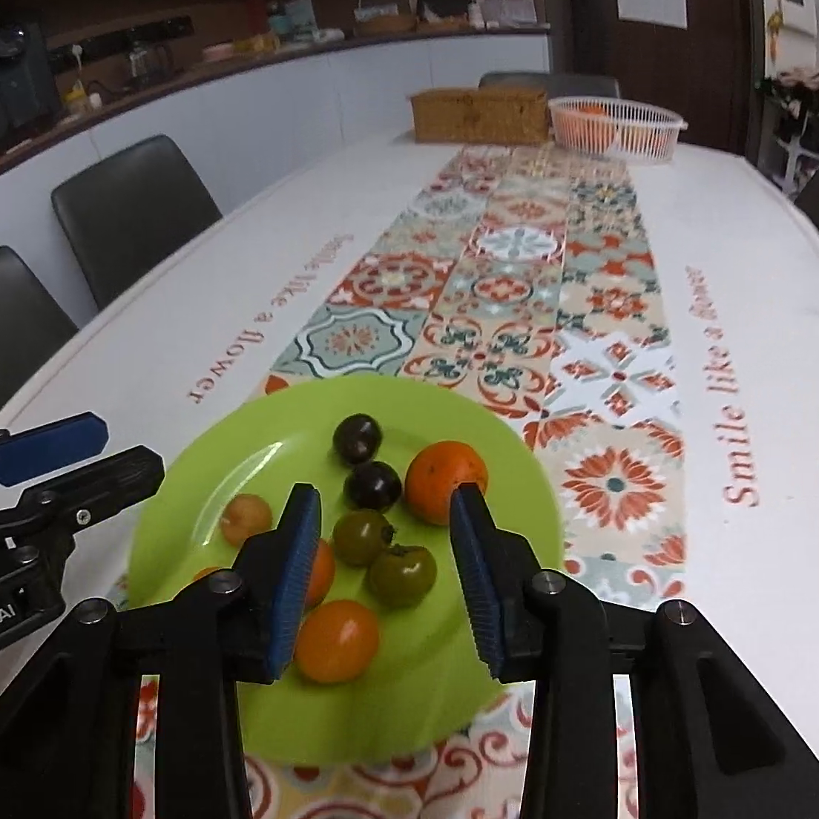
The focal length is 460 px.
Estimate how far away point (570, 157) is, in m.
0.664
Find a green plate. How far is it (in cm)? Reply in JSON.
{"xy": [425, 683], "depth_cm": 15.2}
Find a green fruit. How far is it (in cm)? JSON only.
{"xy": [400, 576], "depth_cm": 17.9}
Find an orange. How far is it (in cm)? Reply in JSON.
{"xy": [339, 636], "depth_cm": 15.8}
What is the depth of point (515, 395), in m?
0.284
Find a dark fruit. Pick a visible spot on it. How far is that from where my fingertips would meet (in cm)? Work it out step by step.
Where the fingertips would meet: pixel (389, 498), depth ≈ 12.9 cm
Dark fruit: pixel (372, 485), depth ≈ 21.9 cm
Ahead = object depth - fingertip depth = 21.9 - 12.9 = 9.0 cm
Right of the fingertips ≈ -0.8 cm
Down from the fingertips ≈ 1.9 cm
Total distance = sqrt(ahead^2 + right^2 + down^2) = sqrt(9.0^2 + (-0.8)^2 + 1.9^2) = 9.2 cm
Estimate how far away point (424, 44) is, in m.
1.437
